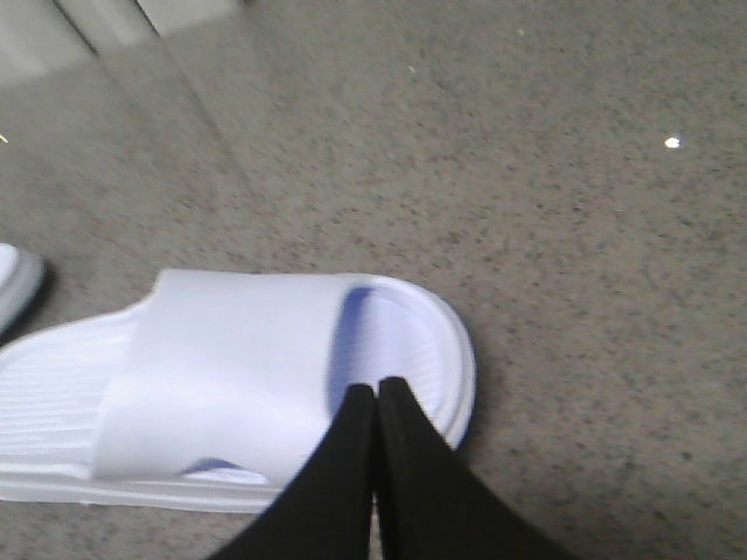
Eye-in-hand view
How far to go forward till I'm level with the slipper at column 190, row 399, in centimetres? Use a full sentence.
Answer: Along where the gripper points, the separation between its tips and the slipper at column 190, row 399 is 7.0 cm.
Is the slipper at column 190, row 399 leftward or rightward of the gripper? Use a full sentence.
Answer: The side of the gripper that the slipper at column 190, row 399 is on is the left.
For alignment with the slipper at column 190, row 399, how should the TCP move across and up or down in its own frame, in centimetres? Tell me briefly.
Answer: Go 6.3 cm left and 4.0 cm down.
